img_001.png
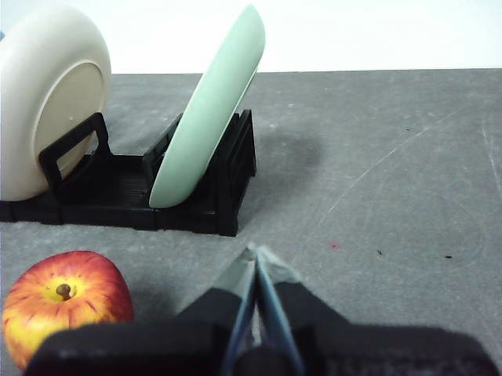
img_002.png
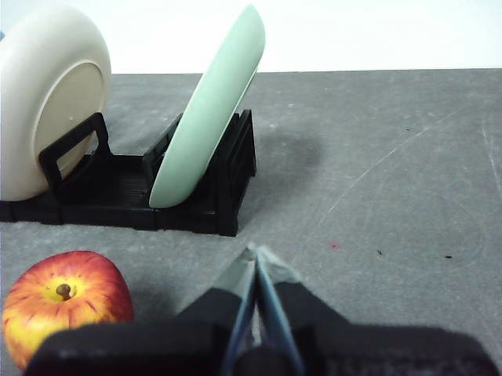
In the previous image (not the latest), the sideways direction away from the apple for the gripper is right.
